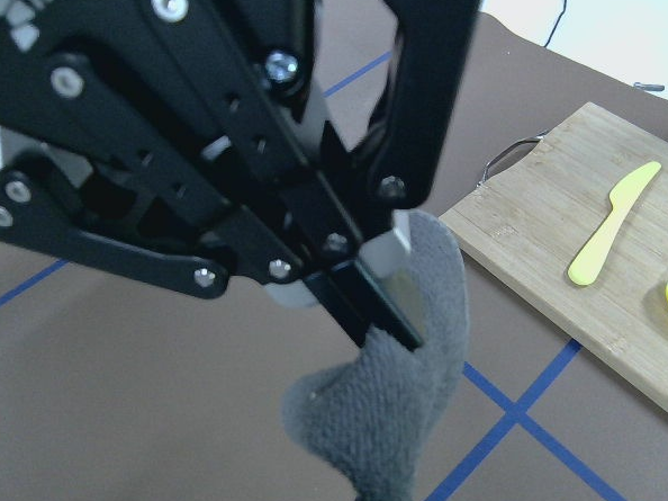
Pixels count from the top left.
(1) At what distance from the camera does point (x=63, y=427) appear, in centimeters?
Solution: 42.9
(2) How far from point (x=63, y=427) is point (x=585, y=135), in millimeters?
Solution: 561
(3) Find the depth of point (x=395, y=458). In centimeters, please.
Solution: 15.1
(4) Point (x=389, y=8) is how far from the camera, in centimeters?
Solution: 9.3
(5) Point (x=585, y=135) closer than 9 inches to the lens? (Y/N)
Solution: N
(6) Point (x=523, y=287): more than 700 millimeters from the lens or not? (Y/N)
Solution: N
